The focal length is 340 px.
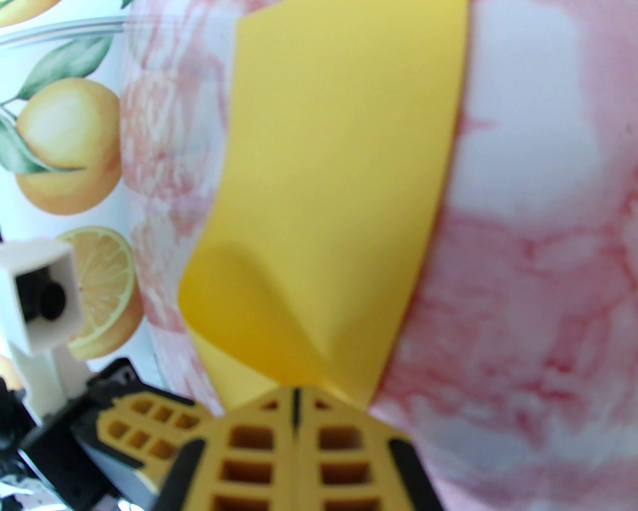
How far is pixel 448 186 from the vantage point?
62 millimetres

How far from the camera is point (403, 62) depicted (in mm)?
62

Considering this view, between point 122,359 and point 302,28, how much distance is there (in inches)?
7.51

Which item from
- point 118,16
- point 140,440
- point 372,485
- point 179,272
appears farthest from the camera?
point 118,16

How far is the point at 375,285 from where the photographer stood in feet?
0.27

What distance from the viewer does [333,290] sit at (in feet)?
0.30

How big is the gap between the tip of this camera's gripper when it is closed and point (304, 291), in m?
0.04

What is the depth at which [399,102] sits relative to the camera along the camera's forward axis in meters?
0.07

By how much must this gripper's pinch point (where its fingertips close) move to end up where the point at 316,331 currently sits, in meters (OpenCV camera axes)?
(0.003, -0.022, 0.011)

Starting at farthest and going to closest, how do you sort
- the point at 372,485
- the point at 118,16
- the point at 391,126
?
the point at 118,16, the point at 391,126, the point at 372,485

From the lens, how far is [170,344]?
38.2 cm

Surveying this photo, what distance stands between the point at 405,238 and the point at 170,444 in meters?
0.11

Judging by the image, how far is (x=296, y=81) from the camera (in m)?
0.09

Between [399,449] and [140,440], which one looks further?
[140,440]

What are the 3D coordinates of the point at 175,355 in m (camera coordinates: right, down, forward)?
(-0.156, 0.138, 0.375)

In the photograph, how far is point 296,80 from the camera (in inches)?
3.56

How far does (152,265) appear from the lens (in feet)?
1.22

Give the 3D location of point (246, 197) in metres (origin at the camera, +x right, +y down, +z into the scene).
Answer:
(-0.019, -0.016, 0.117)

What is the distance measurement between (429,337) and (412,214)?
0.03 metres

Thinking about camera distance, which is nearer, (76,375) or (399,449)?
(399,449)

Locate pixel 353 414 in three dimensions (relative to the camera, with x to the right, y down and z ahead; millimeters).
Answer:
(13, 41, 72)

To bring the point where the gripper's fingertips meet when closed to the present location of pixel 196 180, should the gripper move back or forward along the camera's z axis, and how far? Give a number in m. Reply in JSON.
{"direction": "forward", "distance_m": 0.092}

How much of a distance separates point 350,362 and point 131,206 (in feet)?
1.49

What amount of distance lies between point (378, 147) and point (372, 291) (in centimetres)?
3.5

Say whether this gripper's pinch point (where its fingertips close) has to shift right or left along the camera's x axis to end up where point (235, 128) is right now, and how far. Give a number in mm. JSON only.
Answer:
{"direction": "left", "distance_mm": 27}

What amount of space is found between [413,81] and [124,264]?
665mm
